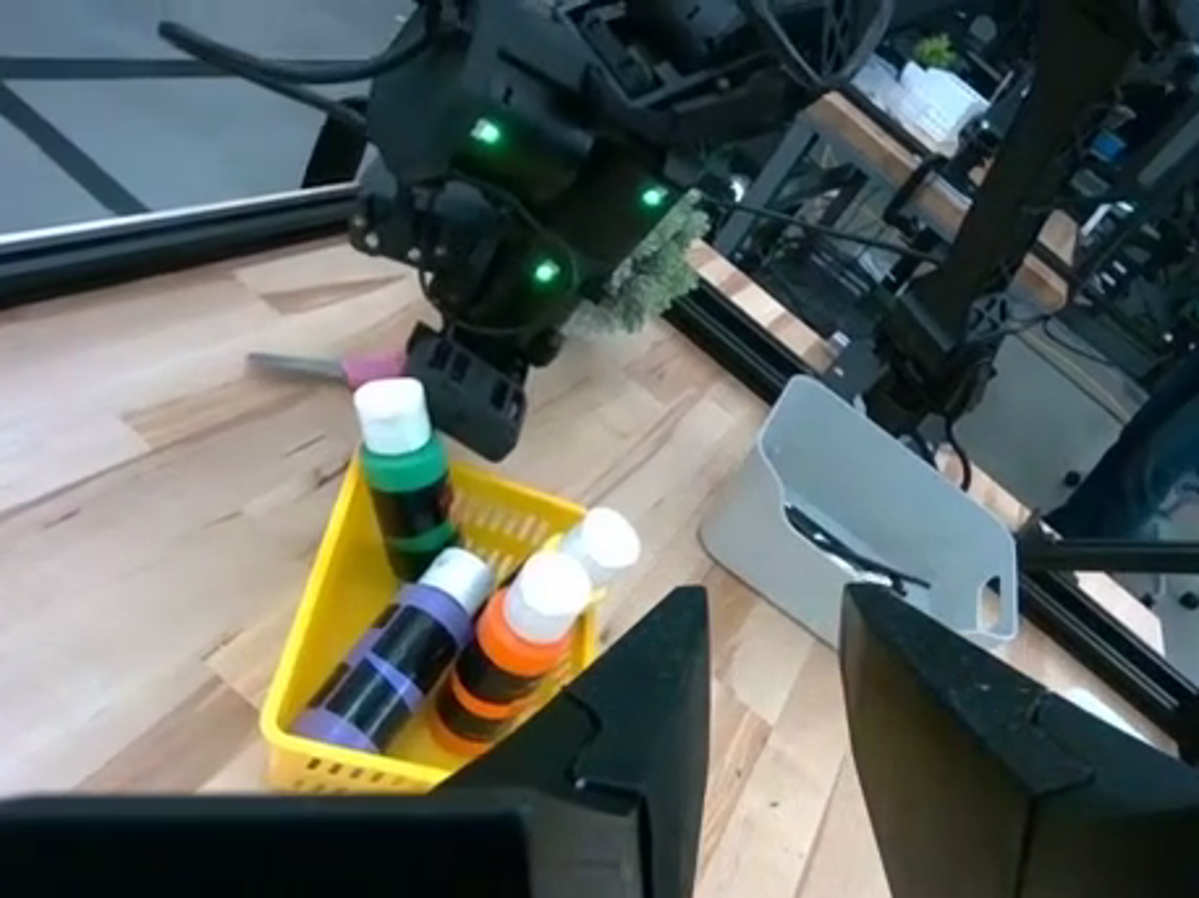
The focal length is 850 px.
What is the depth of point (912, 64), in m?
2.319
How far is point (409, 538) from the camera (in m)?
0.355
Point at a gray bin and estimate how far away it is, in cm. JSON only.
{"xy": [828, 469], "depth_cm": 61.8}
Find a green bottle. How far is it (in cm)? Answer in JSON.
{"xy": [404, 459], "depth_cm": 34.1}
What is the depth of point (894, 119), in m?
1.997
